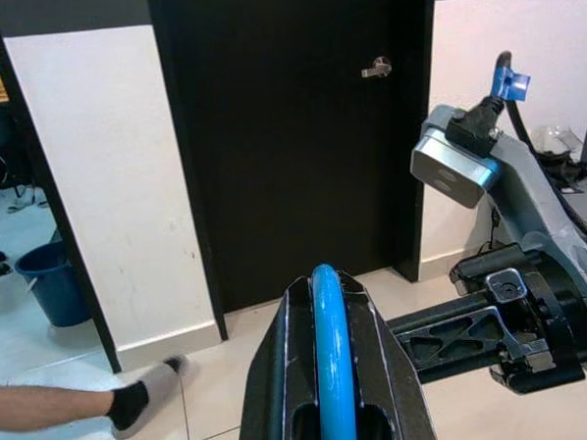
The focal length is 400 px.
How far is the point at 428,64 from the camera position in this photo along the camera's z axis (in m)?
1.149

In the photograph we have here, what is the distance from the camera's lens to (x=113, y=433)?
1.002m

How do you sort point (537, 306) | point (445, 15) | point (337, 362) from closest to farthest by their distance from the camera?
point (337, 362), point (537, 306), point (445, 15)

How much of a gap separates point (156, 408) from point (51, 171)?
0.667m

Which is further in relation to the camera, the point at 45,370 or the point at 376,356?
the point at 45,370

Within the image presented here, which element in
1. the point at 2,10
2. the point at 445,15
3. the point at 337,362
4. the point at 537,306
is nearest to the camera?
the point at 337,362

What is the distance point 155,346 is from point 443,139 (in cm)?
119.2

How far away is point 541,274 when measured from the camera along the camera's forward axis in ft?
0.506

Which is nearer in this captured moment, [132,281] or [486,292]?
[486,292]

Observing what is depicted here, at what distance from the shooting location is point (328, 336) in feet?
0.251

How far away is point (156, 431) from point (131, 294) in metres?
0.369

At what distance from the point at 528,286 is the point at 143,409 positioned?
1.091 metres

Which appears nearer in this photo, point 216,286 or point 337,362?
point 337,362

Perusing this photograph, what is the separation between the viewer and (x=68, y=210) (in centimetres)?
101.2

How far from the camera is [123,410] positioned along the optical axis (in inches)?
38.72

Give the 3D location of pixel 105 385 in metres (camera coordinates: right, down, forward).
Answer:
(-0.549, 0.483, 1.146)

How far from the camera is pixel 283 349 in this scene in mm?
81

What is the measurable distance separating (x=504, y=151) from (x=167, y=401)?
1.129m

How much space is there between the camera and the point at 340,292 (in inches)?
3.21

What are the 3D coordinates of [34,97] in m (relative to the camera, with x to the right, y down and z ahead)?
(-0.603, -0.286, 0.909)

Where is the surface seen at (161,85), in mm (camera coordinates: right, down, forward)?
(-334, -339, 989)

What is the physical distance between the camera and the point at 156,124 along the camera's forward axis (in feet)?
3.365

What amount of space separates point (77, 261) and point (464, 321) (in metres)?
1.111
